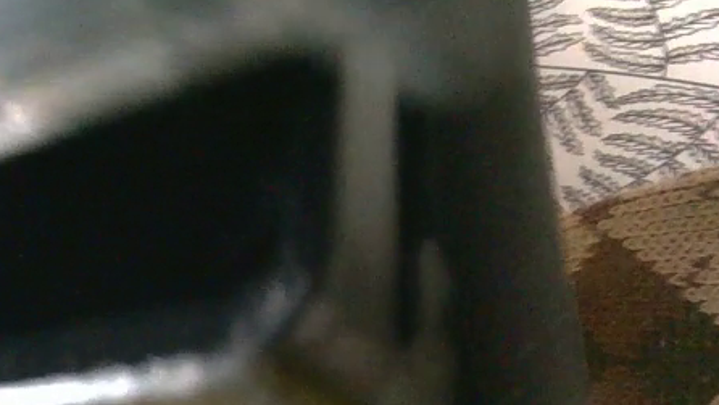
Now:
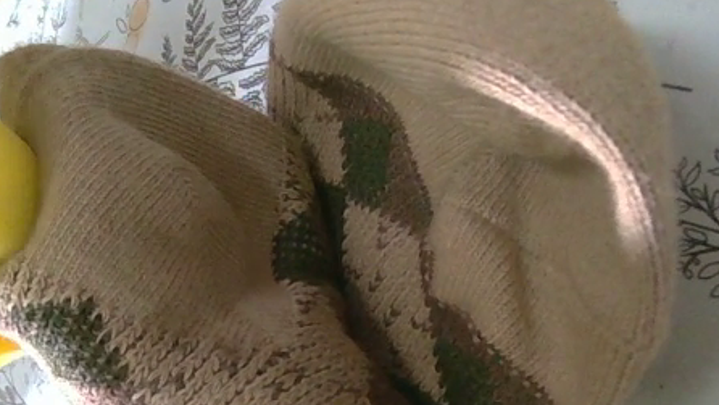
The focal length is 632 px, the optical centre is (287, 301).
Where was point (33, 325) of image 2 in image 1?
moved
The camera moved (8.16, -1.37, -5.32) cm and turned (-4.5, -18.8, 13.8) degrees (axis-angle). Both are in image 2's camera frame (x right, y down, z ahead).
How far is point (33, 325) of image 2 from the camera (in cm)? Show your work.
Same point in image 1: it moved, so can't triangulate
Depth by eye ≈ 7.9 cm
